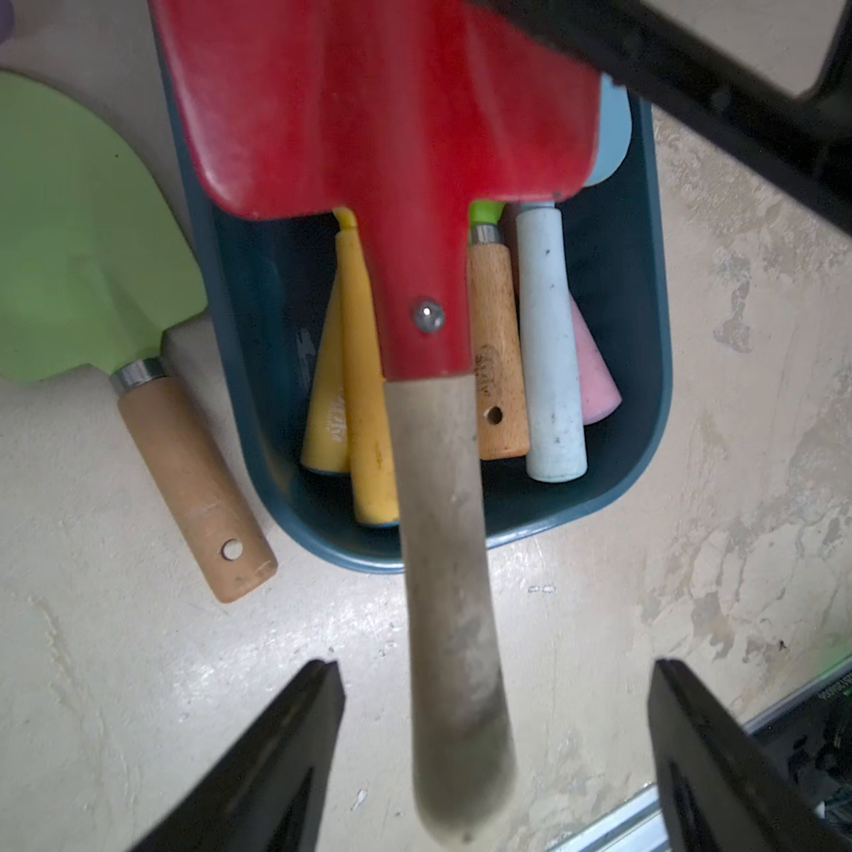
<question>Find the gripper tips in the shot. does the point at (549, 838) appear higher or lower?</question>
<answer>Lower</answer>
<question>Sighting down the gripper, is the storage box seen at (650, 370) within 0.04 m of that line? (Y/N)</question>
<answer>N</answer>
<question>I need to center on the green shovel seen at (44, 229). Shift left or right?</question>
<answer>Left</answer>
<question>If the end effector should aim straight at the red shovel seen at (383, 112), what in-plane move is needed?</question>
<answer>0.018 m left, 0.094 m up</answer>
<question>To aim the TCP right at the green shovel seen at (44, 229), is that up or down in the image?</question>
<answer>Up</answer>
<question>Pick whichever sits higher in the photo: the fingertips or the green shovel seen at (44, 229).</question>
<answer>The green shovel seen at (44, 229)</answer>
